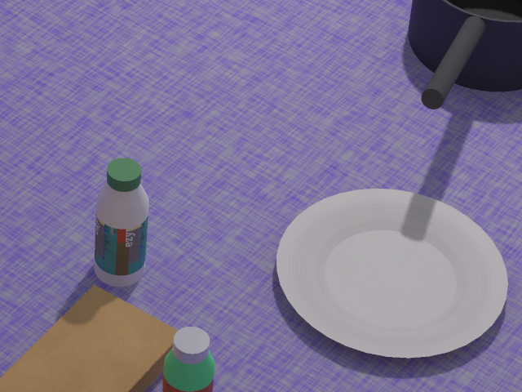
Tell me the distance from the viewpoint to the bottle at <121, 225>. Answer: That's 1.68 m.
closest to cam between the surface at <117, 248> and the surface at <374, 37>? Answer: That's the surface at <117, 248>.
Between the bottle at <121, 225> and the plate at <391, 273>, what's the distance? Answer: Close to 0.27 m.
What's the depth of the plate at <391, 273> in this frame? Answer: About 1.78 m.
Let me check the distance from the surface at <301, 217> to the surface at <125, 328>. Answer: My estimate is 0.23 m.
